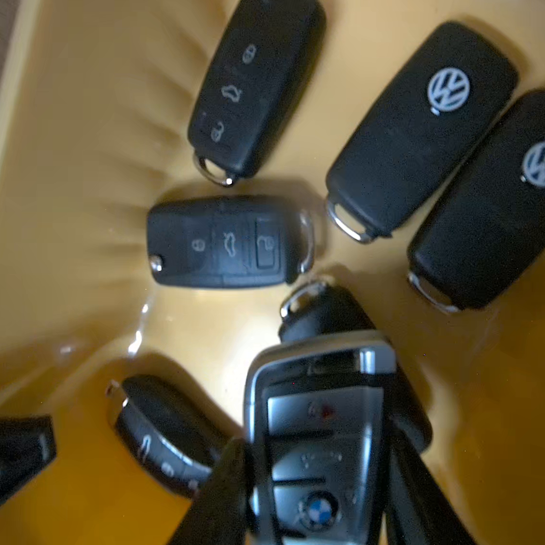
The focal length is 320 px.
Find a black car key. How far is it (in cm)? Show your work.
Pixel: (445, 96)
Edges: (374, 102), (454, 167)
Apparent size = √((454 − 374)² + (167 − 102)²) = 103 px
Actual size ≈ 3.2 cm
Depth = focal length × actual size ÷ apparent size = 320 × 3.2 ÷ 103 = 9.9 cm
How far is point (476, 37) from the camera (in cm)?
9.8
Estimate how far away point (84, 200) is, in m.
0.107
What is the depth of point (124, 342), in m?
0.145
